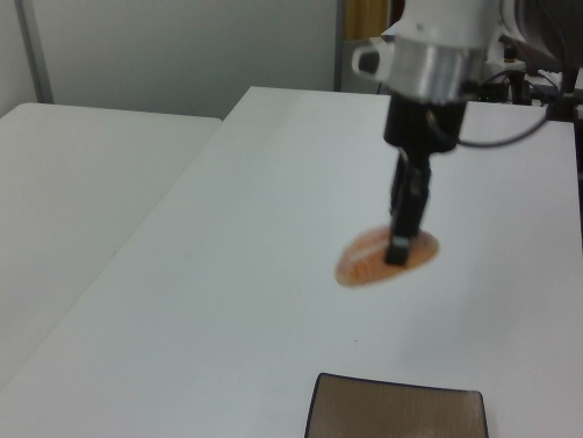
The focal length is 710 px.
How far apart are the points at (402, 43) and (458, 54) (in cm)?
5.3
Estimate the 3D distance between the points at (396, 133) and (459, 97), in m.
0.067
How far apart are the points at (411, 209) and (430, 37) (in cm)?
16.3
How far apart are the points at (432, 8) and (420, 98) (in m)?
0.083
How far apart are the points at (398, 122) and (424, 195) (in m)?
0.078
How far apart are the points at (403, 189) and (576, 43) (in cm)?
19.1
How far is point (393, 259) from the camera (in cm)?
76.8
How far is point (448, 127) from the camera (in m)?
0.691
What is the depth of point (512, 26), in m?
0.652
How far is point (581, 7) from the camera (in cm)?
56.2
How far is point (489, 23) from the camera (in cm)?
66.0
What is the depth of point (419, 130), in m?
0.692
